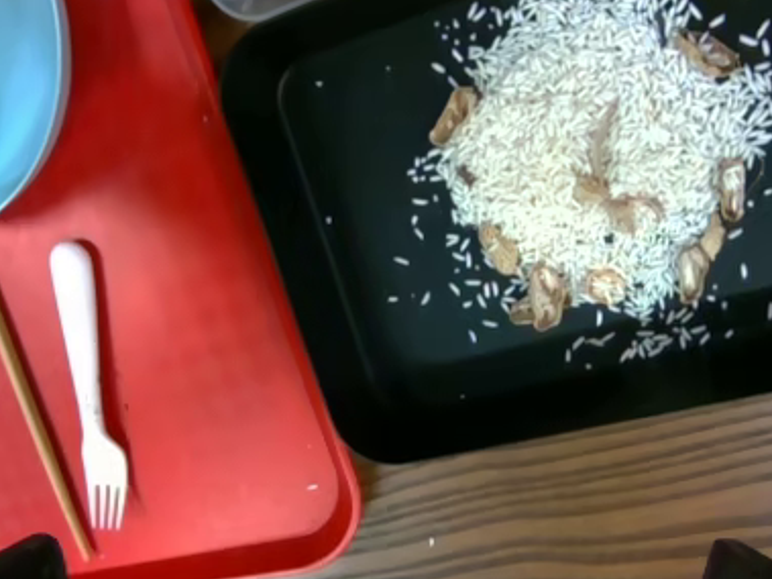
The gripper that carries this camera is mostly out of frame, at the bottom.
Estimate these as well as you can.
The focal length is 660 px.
- pre-approach end effector alignment for the shallow black rectangular tray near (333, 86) (centimeters; positive means right and down): -2.3, -4.7
- the fork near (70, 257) lateral offset from jaws (centimeters; positive means right): -15.6
- forward gap from the gripper tips along the gripper's axis to the fork (centimeters): 23.7
